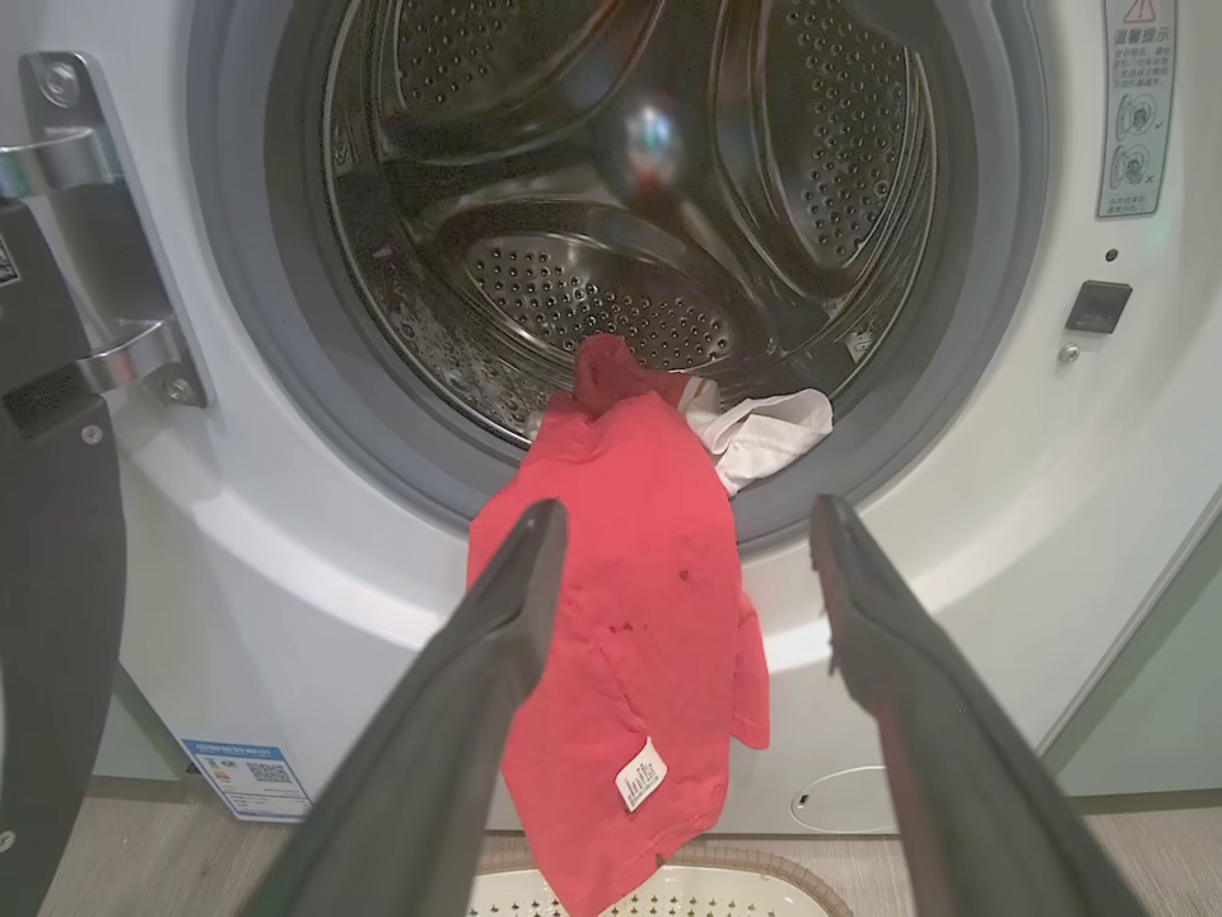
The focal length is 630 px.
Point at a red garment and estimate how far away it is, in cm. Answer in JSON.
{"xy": [654, 666], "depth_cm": 34.0}
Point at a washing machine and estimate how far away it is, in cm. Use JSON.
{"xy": [1017, 218], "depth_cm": 24.4}
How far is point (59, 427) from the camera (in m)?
0.220
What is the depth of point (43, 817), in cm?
22.5
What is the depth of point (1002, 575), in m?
0.335
